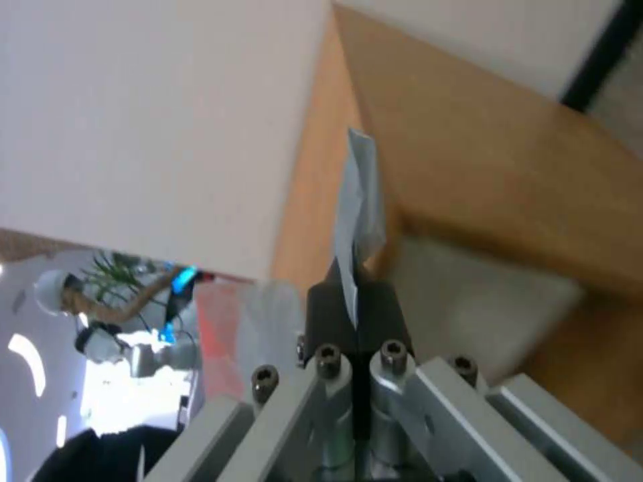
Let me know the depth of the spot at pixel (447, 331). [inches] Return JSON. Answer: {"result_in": 9.7}
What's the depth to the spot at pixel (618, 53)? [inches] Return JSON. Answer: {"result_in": 18.8}
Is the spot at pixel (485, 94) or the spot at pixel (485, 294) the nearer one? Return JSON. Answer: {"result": "spot at pixel (485, 294)"}
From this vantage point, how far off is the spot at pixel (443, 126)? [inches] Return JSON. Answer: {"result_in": 11.3}
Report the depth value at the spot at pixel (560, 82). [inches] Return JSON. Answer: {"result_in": 19.7}
